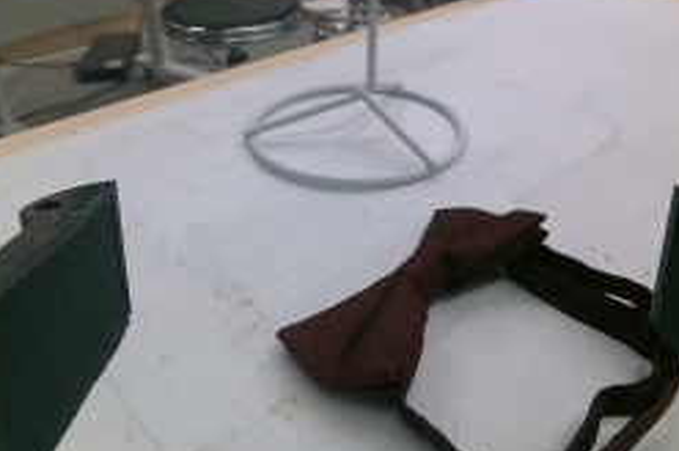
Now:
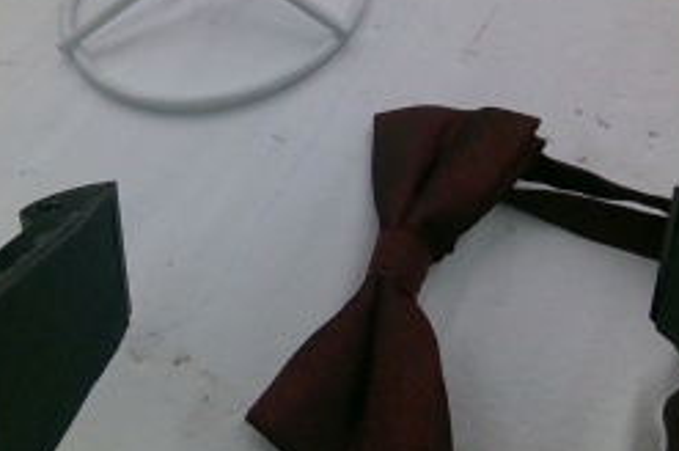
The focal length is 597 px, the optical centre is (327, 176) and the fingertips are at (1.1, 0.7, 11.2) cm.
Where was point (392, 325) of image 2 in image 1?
[400, 294]
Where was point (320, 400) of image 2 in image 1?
[332, 331]
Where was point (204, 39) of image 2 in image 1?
[337, 153]
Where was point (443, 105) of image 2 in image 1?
[485, 210]
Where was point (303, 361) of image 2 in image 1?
[331, 310]
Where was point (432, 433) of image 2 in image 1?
[401, 360]
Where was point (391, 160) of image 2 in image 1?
[437, 227]
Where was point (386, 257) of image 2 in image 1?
[411, 263]
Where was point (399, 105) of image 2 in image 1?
[455, 206]
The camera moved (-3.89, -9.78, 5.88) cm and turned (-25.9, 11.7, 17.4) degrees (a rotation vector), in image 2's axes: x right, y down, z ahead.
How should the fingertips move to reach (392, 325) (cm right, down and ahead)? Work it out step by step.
In image 1: (400, 294)
Lens distortion: small
Corrected for the turn = (400, 294) rotated by (25.9, -11.7, -17.4) degrees = (268, 14)
Disparity in y = 14 - 325 = -311 px
Pixels from centre = 14 - 176 = -162 px
Depth = (focal length * move down - pixels from centre * move ahead) / disparity = (597 * (-9.78) - (-162) * 5.88) / (-311) = (-5838.66 - (-952.56)) / (-311) = -4886.1 / (-311) = 15.7 cm
Right of the camera = (x - centre x) * depth / focal length = (392 - 327) * 15.7 / 597 = 1.7 cm
Down from the camera = (y - centre y) * depth / focal length = (325 - 176) * 15.7 / 597 = 3.9 cm
Offset = (right, down, depth) - fingertips = (1.7, 3.9, 15.7) - (1.1, 0.7, 11.2) = (0.6, 3.2, 4.5) cm
Would closing now pinch that exact spot? no
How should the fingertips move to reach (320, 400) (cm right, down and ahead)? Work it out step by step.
In image 1: (332, 331)
Lens distortion: small
Corrected for the turn = (332, 331) rotated by (25.9, -11.7, -17.4) degrees = (214, 70)
Disparity in y = 70 - 400 = -330 px
Pixels from centre = 70 - 176 = -106 px
Depth = (focal length * move down - pixels from centre * move ahead) / disparity = (597 * (-9.78) - (-106) * 5.88) / (-330) = (-5838.66 - (-623.28)) / (-330) = -5215.38 / (-330) = 15.8 cm
Right of the camera = (x - centre x) * depth / focal length = (320 - 327) * 15.8 / 597 = -0.2 cm
Down from the camera = (y - centre y) * depth / focal length = (400 - 176) * 15.8 / 597 = 5.9 cm
Offset = (right, down, depth) - fingertips = (-0.2, 5.9, 15.8) - (1.1, 0.7, 11.2) = (-1.3, 5.2, 4.6) cm
Would closing now pinch that exact spot? no
